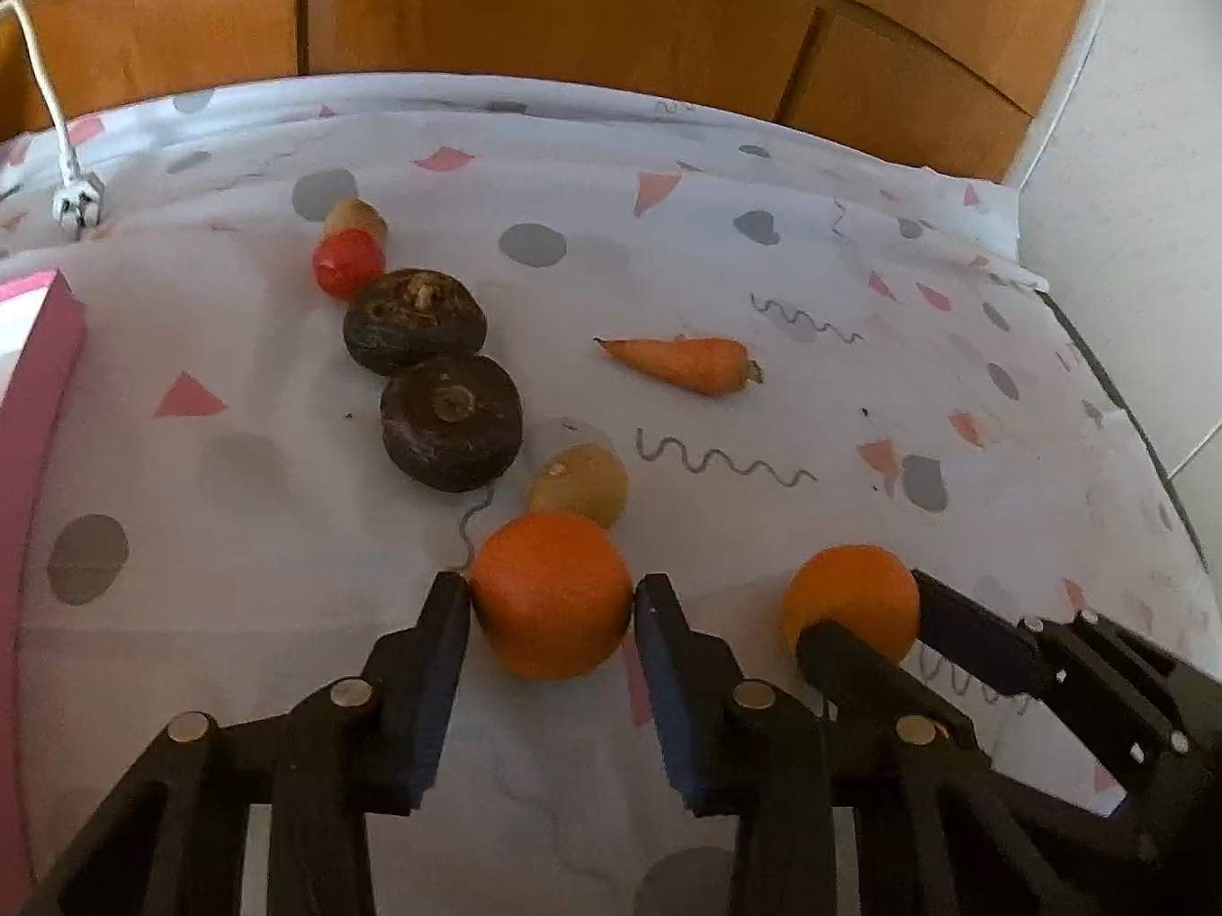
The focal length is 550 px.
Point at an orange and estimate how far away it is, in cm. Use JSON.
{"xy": [551, 584], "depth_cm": 11.1}
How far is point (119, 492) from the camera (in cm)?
13.0
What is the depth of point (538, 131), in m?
0.308
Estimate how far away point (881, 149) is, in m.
0.416
